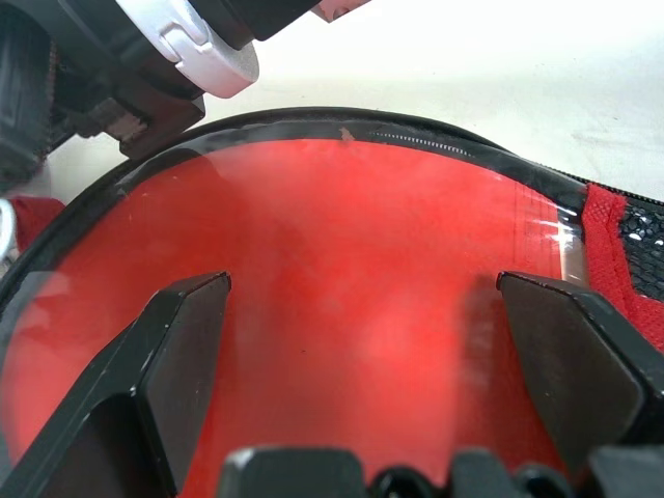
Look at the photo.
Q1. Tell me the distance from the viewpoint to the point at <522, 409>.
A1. 8.7 cm.

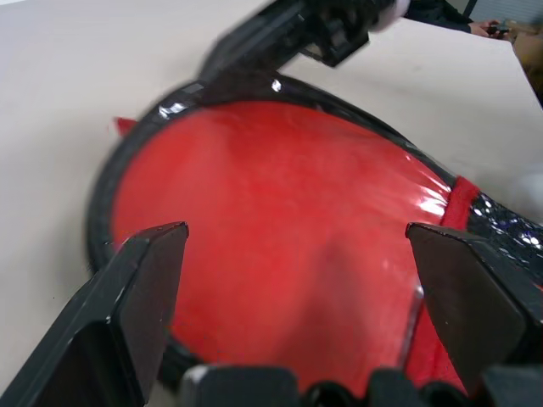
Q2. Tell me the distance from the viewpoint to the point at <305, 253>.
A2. 14.3 cm.

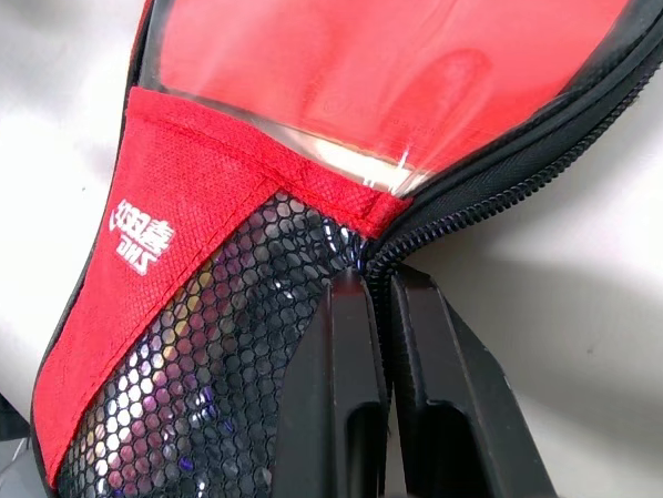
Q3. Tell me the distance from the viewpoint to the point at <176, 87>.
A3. 13.6 cm.

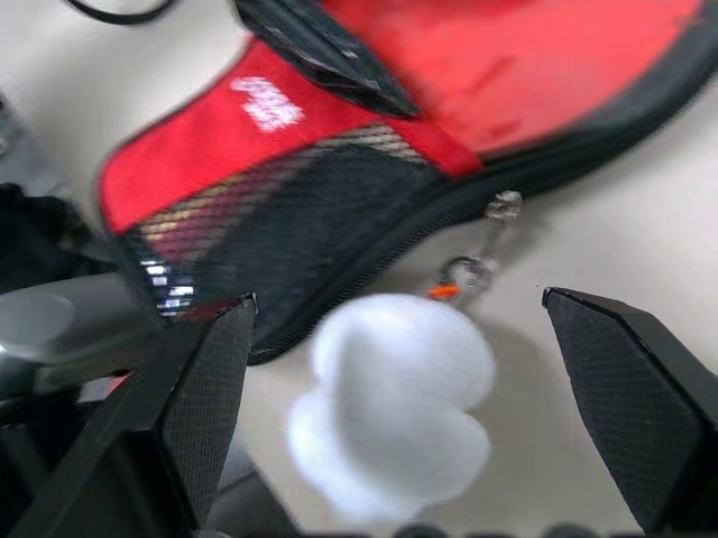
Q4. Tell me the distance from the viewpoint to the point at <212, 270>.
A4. 15.2 cm.

